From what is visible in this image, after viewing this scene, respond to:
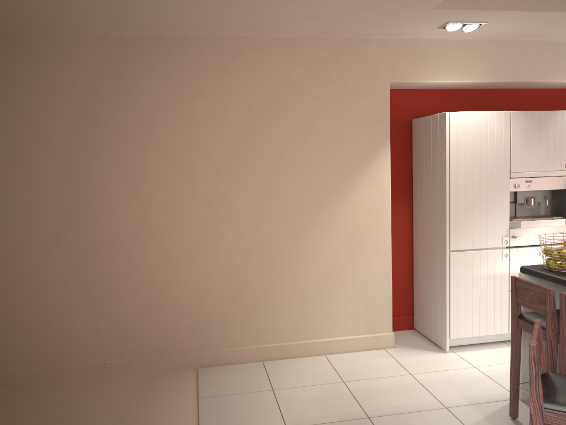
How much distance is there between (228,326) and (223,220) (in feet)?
3.26

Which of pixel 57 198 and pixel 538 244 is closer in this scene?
pixel 57 198

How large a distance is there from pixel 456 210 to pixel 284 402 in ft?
7.60

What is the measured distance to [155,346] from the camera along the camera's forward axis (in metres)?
4.47

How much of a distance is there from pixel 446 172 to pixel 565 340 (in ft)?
6.40

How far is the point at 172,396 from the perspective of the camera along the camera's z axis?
4.01m

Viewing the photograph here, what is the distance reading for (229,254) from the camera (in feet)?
14.8

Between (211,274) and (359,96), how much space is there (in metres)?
2.16

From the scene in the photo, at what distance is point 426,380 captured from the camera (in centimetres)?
411

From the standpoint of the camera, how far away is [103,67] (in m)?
4.19

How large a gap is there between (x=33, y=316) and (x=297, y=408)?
94.9 inches

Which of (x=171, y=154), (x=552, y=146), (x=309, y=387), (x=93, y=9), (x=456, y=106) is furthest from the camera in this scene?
(x=456, y=106)

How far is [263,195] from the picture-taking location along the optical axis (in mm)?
4533

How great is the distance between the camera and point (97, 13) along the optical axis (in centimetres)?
366

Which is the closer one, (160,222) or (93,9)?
(93,9)

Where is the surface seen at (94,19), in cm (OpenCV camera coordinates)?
(-145, -147, 379)

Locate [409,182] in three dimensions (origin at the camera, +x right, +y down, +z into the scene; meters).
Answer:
(1.35, -0.29, 5.24)

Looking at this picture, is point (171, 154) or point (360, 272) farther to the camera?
point (360, 272)

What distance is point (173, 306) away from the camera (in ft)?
14.7

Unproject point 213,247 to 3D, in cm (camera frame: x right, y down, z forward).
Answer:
(-64, 35, 449)

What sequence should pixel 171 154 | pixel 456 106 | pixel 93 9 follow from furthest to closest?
pixel 456 106, pixel 171 154, pixel 93 9

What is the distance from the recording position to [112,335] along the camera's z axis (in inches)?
173

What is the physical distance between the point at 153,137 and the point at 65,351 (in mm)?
2045
